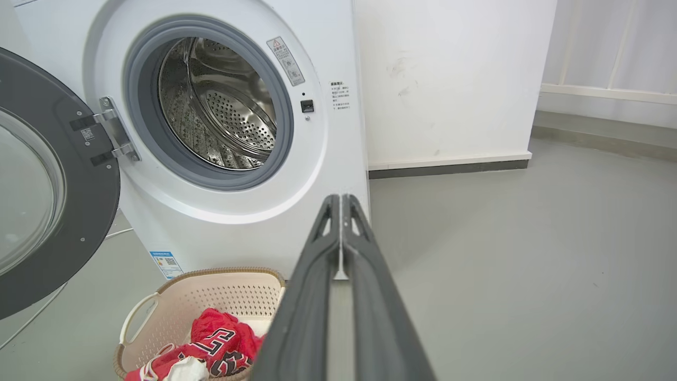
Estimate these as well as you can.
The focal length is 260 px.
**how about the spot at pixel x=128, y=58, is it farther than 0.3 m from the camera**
yes

